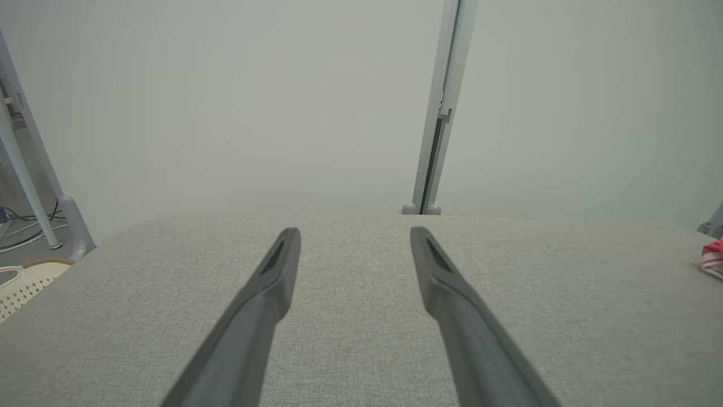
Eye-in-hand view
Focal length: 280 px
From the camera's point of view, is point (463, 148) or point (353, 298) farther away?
That's point (463, 148).
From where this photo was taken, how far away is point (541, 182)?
I'd say 31.7 inches.
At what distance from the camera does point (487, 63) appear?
25.6 inches.
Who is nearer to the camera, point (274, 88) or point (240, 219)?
Point (240, 219) sits closer.
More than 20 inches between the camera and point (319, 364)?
No
